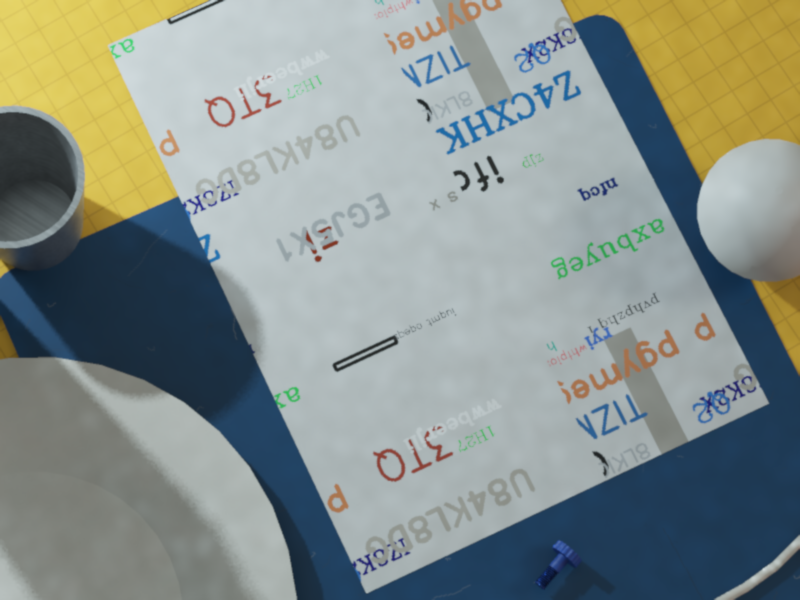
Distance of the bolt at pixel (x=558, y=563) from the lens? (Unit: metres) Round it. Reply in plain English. The depth at the bolt at pixel (x=558, y=563) is 1.2 meters.
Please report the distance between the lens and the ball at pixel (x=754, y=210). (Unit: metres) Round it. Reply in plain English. The depth of the ball at pixel (x=754, y=210) is 1.2 meters.
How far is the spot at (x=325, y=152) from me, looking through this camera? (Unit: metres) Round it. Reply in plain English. The distance between the lens and the spot at (x=325, y=152) is 1.3 meters.
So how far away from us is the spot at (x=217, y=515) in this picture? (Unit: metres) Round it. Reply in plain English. The estimated depth of the spot at (x=217, y=515) from the camera is 1.2 meters.
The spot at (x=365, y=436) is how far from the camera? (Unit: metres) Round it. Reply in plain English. From where the picture was taken, the spot at (x=365, y=436) is about 1.3 meters away.
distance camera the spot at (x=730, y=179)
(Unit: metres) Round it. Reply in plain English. The distance between the lens and the spot at (x=730, y=179) is 1.2 meters.
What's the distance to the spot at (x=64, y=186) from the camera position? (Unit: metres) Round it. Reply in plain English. By my estimate, the spot at (x=64, y=186) is 1.3 meters from the camera.
